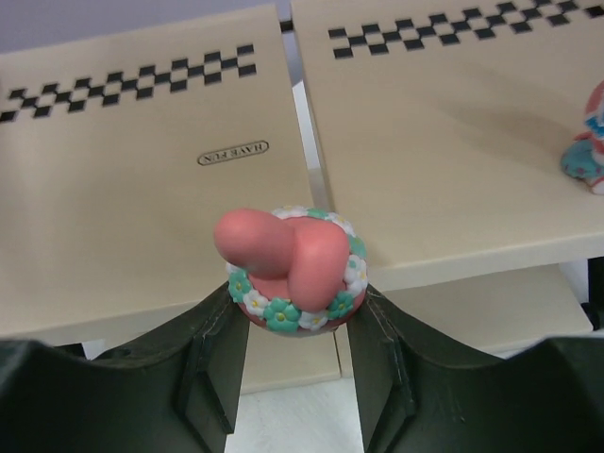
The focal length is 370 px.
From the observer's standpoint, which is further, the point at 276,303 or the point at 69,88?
the point at 69,88

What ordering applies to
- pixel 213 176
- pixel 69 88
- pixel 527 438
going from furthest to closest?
pixel 69 88
pixel 213 176
pixel 527 438

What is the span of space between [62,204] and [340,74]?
18.3cm

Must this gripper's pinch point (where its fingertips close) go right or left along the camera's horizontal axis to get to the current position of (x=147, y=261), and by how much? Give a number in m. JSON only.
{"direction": "left", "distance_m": 0.070}

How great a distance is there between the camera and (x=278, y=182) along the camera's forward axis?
0.19 meters

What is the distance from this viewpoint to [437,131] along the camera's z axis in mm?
203

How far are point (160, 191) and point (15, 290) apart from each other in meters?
0.08

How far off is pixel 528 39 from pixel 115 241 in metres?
0.28

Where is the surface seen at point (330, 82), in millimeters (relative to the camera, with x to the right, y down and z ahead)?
(19, -91, 235)

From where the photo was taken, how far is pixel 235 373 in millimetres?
116

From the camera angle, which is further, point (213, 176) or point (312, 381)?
point (312, 381)

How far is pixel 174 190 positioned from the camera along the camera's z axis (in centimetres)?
20.1

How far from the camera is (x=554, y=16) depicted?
0.25m

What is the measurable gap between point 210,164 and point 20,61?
210 mm

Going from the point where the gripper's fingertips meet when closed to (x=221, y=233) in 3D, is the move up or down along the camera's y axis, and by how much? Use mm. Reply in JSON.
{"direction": "up", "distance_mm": 17}

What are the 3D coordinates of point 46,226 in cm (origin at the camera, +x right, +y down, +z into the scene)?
(-13.6, 0.0, 19.8)

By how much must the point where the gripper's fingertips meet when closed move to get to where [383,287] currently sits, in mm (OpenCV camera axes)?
(41, 9, 19)

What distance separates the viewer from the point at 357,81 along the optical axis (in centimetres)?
23.4

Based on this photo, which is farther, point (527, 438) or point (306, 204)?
point (306, 204)

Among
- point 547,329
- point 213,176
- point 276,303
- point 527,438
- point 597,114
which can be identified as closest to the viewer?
point 527,438

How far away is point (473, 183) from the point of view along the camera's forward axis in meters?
0.18

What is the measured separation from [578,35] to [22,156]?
1.194ft

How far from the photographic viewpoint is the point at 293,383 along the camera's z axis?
0.34m

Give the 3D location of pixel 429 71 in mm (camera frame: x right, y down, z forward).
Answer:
(82, -98, 234)

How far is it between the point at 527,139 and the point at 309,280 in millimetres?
165

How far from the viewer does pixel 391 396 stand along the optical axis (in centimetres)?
7.9

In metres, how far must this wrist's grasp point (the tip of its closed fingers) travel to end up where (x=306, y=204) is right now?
0.04
